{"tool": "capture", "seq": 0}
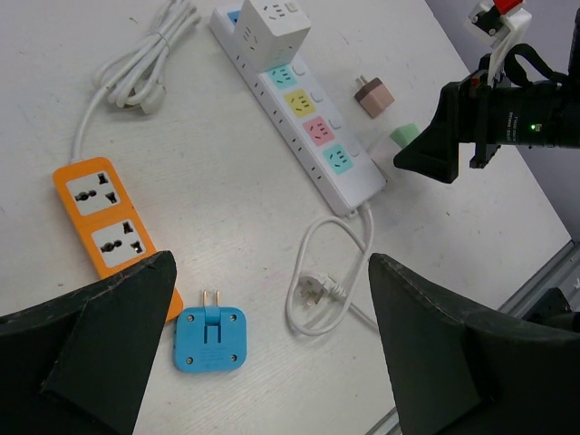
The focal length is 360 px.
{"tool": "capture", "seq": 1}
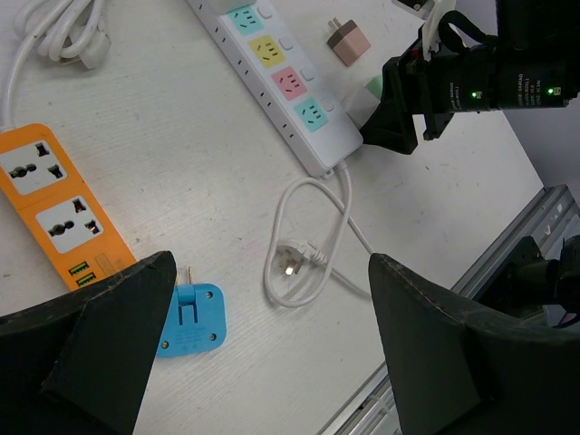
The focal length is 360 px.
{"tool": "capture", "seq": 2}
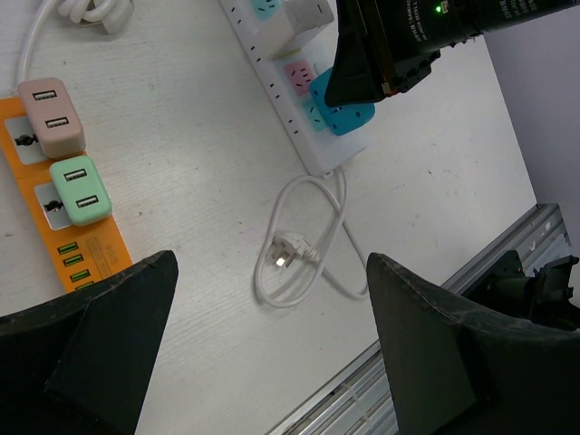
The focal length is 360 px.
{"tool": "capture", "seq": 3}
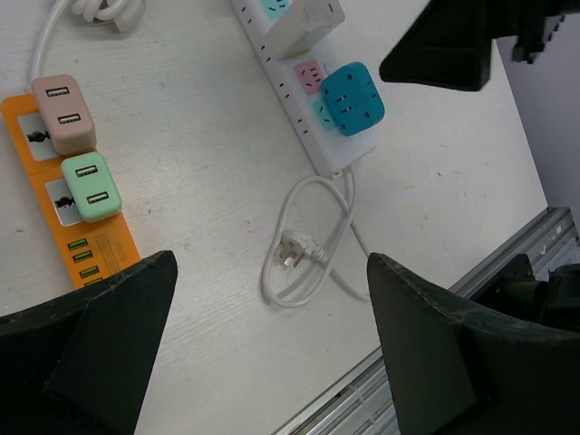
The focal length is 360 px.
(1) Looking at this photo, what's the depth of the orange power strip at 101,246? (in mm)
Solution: It's roughly 264 mm from the lens.
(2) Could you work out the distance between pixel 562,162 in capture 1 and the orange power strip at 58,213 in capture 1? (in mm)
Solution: approx 810 mm
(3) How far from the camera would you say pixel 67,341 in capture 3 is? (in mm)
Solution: 78 mm from the camera.
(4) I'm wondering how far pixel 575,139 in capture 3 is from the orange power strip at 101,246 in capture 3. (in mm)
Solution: Roughly 777 mm in a straight line.
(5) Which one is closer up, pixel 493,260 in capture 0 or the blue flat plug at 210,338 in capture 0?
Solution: The blue flat plug at 210,338 in capture 0 sits closer.
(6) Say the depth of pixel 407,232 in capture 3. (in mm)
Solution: 469 mm.
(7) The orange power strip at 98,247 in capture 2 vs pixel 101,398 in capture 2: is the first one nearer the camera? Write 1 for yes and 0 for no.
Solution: 0
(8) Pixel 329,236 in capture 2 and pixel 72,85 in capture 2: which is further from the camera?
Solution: That would be pixel 329,236 in capture 2.
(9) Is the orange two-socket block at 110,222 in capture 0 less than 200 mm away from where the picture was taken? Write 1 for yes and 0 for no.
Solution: 0
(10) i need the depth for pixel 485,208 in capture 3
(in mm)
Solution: About 561 mm from the camera.
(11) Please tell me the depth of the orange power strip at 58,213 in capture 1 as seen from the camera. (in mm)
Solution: Maybe 259 mm.
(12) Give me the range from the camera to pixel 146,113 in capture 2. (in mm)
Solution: Around 322 mm.
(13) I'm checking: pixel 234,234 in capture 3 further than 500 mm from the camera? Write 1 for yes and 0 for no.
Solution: 0
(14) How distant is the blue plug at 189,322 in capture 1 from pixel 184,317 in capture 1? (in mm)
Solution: Looks like 5 mm.
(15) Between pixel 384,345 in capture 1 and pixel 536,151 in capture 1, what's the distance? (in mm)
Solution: I get 742 mm.
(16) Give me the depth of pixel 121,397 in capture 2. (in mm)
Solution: 102 mm from the camera.
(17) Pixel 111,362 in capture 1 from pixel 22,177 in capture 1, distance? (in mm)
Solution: approx 221 mm
